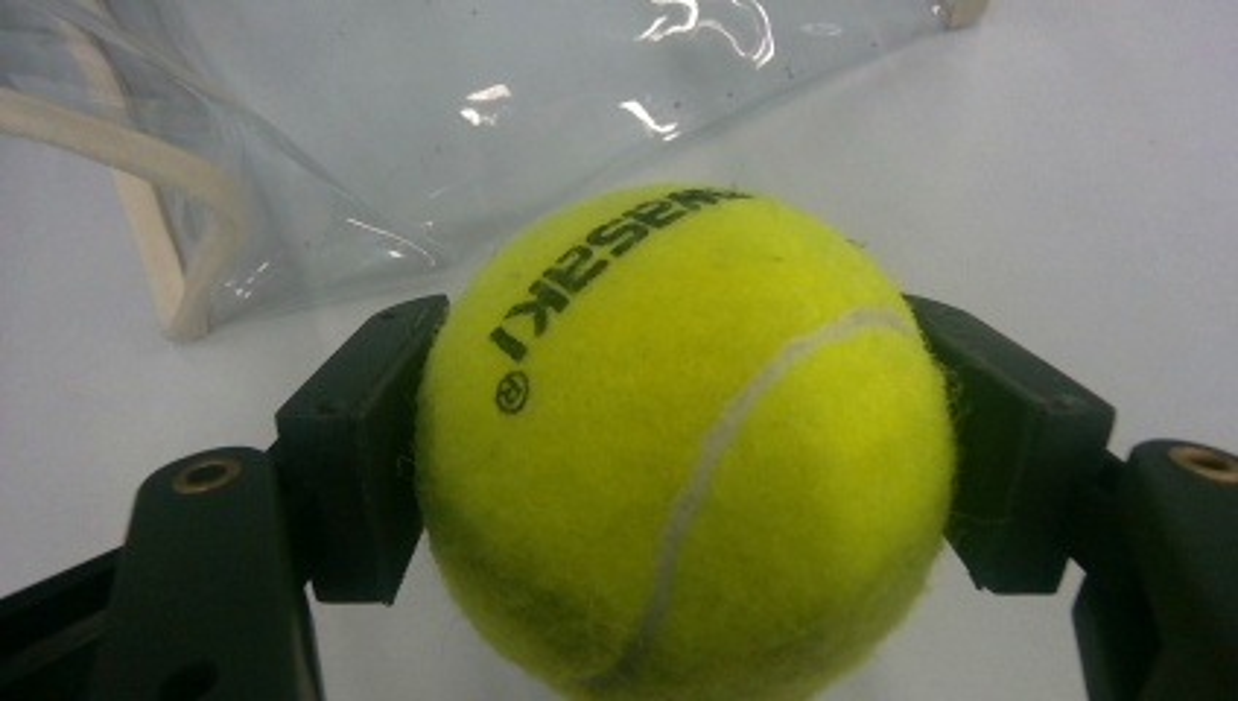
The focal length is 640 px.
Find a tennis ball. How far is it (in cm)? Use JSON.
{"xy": [684, 445], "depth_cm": 6.2}
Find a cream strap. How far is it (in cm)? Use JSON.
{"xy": [36, 121], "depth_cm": 10.2}
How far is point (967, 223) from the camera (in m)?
0.17
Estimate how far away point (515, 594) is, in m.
0.07
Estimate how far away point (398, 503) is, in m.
0.08
